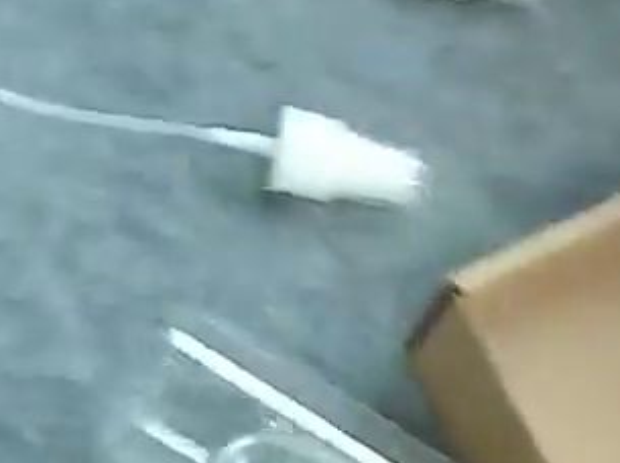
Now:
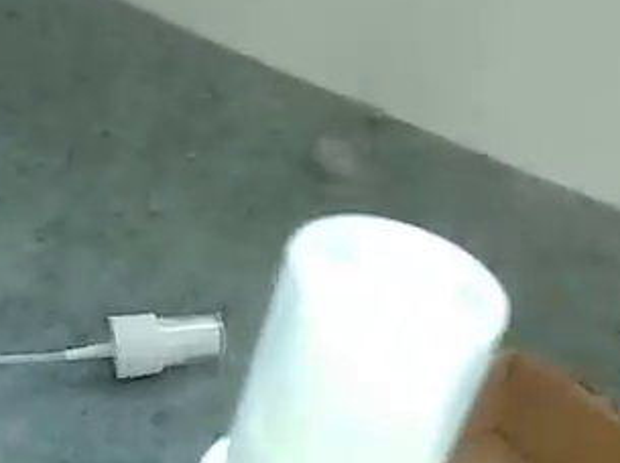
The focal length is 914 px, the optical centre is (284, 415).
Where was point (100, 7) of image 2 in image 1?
out of view
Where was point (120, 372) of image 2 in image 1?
out of view
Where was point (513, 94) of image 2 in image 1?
out of view
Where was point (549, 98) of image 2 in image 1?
out of view
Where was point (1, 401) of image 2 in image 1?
out of view
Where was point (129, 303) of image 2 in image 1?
out of view
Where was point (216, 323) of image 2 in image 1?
out of view
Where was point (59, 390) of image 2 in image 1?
out of view
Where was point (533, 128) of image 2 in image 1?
out of view
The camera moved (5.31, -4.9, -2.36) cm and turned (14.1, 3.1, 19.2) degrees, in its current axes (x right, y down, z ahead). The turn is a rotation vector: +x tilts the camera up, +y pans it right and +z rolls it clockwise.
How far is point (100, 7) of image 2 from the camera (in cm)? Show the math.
Same point in image 1: out of view, so can't triangulate
Depth: about 48.3 cm
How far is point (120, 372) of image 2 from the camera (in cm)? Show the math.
Same point in image 1: out of view, so can't triangulate
Depth: about 33.0 cm
